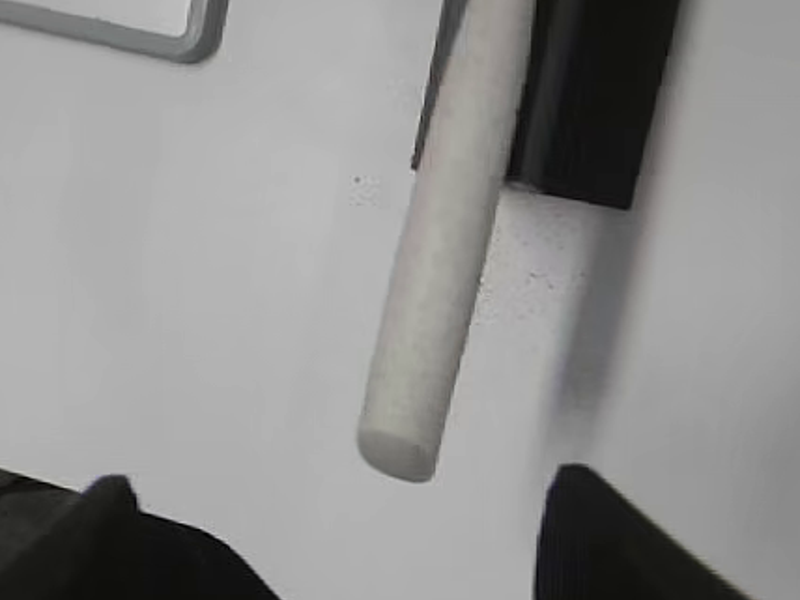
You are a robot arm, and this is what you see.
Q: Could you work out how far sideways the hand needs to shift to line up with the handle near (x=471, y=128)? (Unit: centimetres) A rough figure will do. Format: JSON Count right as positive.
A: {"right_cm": 3}
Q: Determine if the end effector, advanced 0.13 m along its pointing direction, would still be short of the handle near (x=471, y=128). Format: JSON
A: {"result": false}
